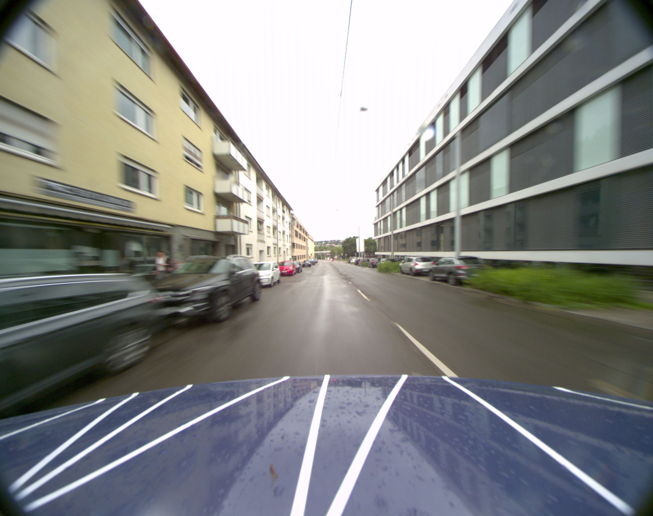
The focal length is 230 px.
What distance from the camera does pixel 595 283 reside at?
24.6 ft

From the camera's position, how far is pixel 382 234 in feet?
153

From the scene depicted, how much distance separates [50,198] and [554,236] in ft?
66.0

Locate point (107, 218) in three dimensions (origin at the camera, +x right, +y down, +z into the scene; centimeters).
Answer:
(-780, -150, 811)

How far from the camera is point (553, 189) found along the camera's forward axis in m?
11.4

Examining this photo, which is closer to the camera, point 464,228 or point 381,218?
point 464,228

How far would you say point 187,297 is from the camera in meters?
5.23

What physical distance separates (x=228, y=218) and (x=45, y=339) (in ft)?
47.2

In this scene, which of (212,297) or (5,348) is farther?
(212,297)

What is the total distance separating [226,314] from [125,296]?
265 cm

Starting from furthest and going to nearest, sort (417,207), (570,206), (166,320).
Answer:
(417,207) → (570,206) → (166,320)

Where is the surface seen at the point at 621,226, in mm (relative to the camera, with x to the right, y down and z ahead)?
(11649, -1353, 9108)

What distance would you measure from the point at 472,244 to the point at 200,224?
19959 mm

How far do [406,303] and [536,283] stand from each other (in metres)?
4.45

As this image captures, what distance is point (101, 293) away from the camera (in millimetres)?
3324

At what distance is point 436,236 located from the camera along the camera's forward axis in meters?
24.5

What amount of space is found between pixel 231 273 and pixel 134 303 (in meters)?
3.06

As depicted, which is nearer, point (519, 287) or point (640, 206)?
point (519, 287)

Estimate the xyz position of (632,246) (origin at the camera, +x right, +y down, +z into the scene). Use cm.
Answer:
(1167, -55, 877)

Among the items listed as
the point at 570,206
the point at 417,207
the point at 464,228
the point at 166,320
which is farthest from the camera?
the point at 417,207

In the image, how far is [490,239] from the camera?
53.6 ft

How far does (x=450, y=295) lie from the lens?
9869 mm

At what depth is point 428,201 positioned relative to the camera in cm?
2619
